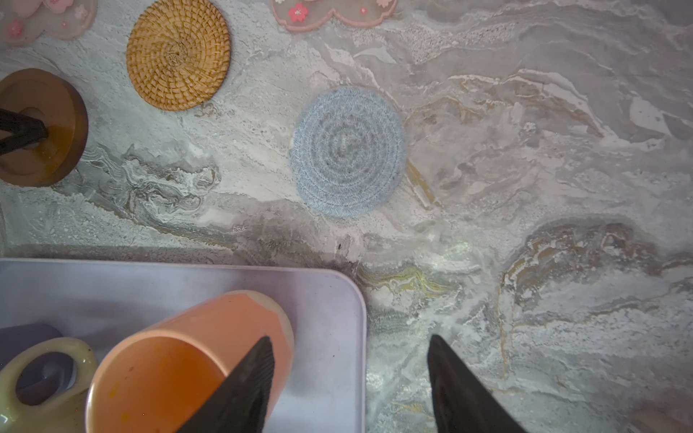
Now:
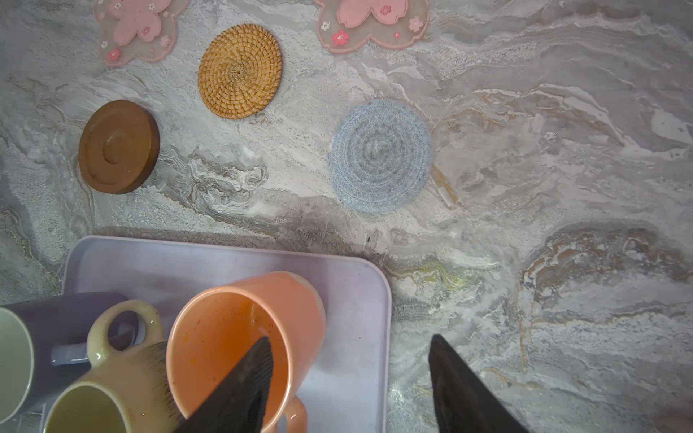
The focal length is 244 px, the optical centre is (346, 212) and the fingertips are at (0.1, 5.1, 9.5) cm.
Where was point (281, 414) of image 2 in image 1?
out of view
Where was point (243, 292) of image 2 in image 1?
[180, 336]
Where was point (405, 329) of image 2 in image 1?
[382, 343]
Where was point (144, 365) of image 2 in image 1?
[69, 421]
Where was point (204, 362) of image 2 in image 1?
[142, 416]
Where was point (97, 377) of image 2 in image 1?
out of view
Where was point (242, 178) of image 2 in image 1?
[189, 181]
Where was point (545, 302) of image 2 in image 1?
[526, 305]
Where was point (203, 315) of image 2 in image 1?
[136, 361]
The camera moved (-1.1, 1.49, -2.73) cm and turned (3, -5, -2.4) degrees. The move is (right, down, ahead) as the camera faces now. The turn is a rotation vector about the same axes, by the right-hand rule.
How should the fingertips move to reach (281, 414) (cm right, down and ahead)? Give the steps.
Same point in image 1: out of view, so can't triangulate
Depth ≈ 15.0 cm
Right of the camera ≈ -4.0 cm
Down from the camera ≈ 11.7 cm
Offset = (right, down, depth) − fingertips = (-4.0, 11.7, 15.0) − (0.1, 5.1, 9.5) = (-4.1, 6.6, 5.5) cm
Would the fingertips close on that exact spot? no
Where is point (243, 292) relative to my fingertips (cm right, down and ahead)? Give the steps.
Same point in image 1: (180, 336)
Lens distortion: small
With the camera's turn undone = (180, 336) rotated by (-3, 5, 2.4) degrees = (201, 339)
Disparity in y = 339 − 292 = 47 px
Pixels from centre = 339 − 212 = 127 px
Depth = (focal length × move down − pixels from centre × move ahead) ÷ disparity = (244 × 1.49 − 127 × (-2.73)) ÷ 47 = (363.56 − (-346.71)) ÷ 47 = 710.27 ÷ 47 = 15.1 cm
Right of the camera ≈ -6.4 cm
Down from the camera ≈ 4.6 cm
Offset = (right, down, depth) − fingertips = (-6.4, 4.6, 15.1) − (0.1, 5.1, 9.5) = (-6.5, -0.5, 5.6) cm
Would the fingertips close on that exact spot? no
